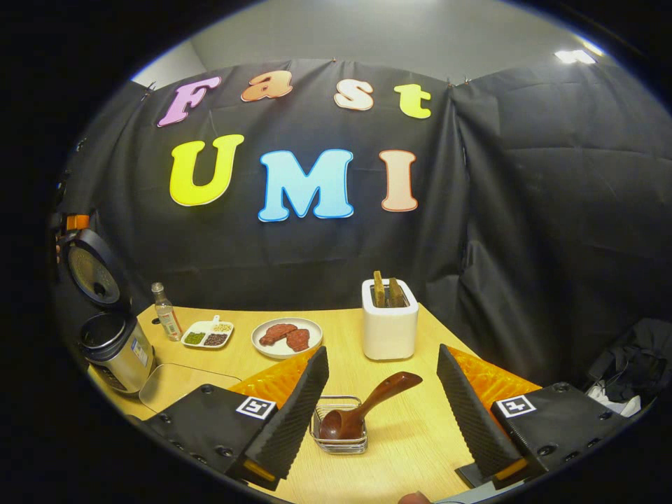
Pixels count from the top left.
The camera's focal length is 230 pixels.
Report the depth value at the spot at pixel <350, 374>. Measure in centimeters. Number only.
44.5
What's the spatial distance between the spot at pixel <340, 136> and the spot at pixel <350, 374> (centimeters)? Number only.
96.0
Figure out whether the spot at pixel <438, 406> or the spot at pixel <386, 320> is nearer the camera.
spot at pixel <438, 406>
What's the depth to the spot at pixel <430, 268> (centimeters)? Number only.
97.1
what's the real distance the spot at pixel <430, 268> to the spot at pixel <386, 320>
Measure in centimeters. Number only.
61.4
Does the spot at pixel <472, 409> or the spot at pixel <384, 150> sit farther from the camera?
spot at pixel <384, 150>
